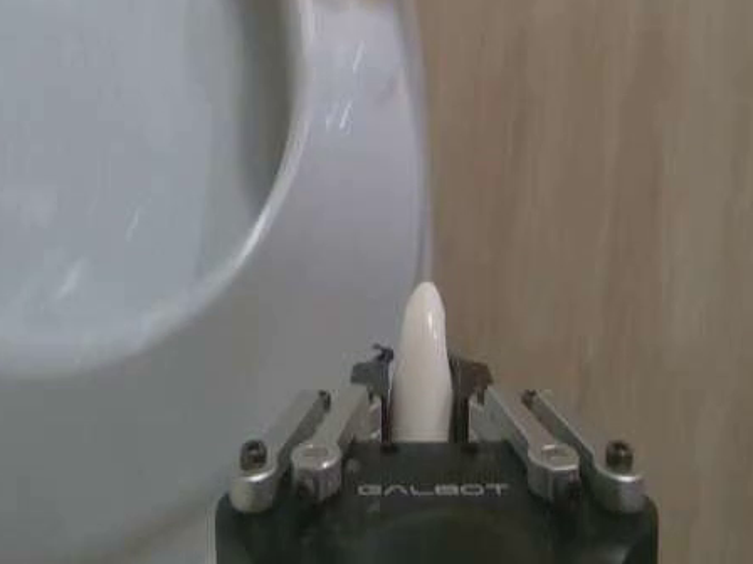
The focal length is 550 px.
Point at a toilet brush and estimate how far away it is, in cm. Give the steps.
Location: (422, 360)
Opposite edges: (394, 362), (447, 362)
Size in the image = 447 - 394 = 53 px
Actual size ≈ 1.9 cm
Distance = focal length × actual size / size in the image = 550 × 1.9 / 53 = 19.7 cm
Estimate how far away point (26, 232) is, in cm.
23.0
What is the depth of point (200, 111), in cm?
29.2
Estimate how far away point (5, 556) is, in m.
0.197
